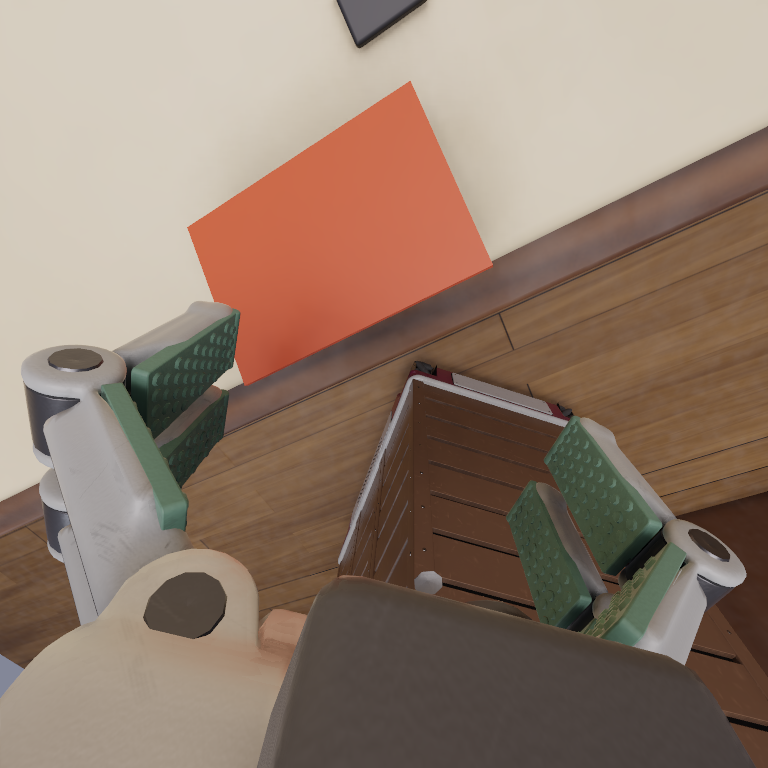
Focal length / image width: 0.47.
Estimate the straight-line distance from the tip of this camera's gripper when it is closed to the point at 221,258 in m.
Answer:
0.13

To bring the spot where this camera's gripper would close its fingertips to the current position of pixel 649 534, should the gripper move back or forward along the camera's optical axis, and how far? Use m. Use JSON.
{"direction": "back", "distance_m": 0.045}

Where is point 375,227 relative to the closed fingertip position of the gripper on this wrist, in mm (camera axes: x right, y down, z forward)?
(-6, -85, 38)

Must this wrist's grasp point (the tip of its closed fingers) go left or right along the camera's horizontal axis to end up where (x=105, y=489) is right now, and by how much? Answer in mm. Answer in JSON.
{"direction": "left", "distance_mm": 44}

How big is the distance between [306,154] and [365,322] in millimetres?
86

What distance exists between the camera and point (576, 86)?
0.652 ft

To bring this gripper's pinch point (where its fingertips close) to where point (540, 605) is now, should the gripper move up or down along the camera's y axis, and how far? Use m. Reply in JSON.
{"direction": "down", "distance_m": 0.052}

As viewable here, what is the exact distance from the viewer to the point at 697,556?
8.2 centimetres

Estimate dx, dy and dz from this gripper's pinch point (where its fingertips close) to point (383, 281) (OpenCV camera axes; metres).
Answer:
(-0.002, -0.061, 0.037)

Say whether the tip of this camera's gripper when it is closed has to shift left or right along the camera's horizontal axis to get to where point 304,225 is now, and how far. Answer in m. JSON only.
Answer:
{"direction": "left", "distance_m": 0.040}

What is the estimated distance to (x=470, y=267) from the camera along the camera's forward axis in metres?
0.16

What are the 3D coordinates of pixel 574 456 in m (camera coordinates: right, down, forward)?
(0.060, 0.023, 0.121)

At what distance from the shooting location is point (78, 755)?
3.0cm

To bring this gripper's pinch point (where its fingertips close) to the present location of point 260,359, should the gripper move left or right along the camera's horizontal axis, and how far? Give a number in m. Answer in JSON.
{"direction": "left", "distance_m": 0.063}

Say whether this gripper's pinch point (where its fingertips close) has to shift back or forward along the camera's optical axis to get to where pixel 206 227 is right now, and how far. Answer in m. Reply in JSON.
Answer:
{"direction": "forward", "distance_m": 0.064}

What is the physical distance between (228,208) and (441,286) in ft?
0.39

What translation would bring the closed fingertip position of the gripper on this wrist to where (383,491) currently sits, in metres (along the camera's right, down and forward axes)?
(-0.003, 0.236, 0.764)

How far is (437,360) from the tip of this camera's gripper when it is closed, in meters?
0.99

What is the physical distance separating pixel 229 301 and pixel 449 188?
11.8cm

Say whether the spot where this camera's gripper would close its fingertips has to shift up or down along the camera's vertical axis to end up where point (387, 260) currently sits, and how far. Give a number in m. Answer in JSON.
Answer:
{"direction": "up", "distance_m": 0.070}
